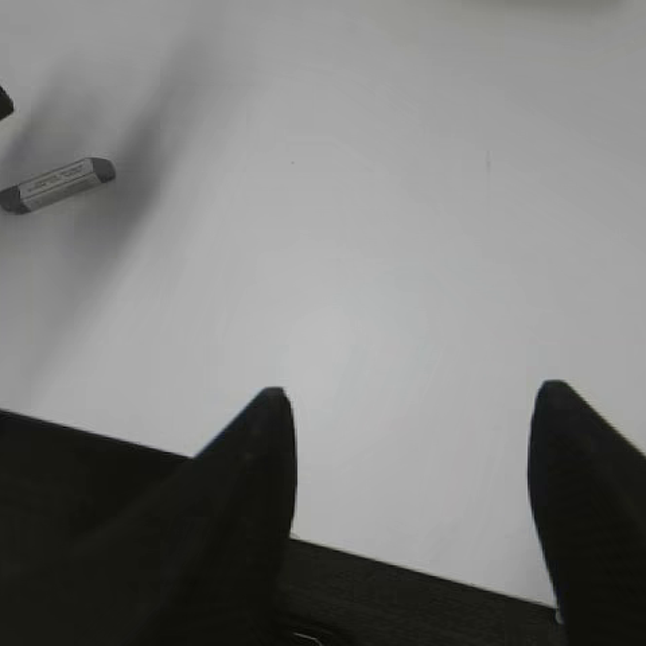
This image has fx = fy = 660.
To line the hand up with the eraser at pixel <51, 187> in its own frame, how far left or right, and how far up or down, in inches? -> 8.4 inches to the left, 1.3 inches down
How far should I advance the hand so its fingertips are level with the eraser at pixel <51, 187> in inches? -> 11.8 inches
